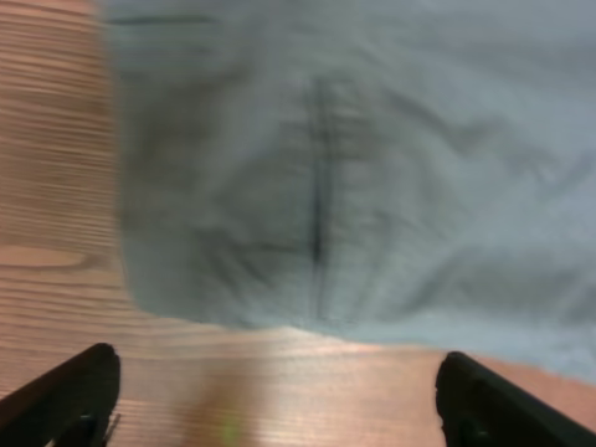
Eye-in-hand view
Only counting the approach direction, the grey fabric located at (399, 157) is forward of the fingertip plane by 13.5 centimetres.
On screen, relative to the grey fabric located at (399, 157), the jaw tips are lower.
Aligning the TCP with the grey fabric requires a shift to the right.
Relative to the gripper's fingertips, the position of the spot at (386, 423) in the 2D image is lower.
